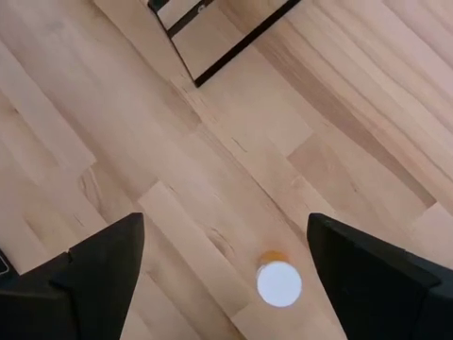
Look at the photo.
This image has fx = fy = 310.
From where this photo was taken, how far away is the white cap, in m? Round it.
about 0.31 m

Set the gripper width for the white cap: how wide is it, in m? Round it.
about 0.04 m

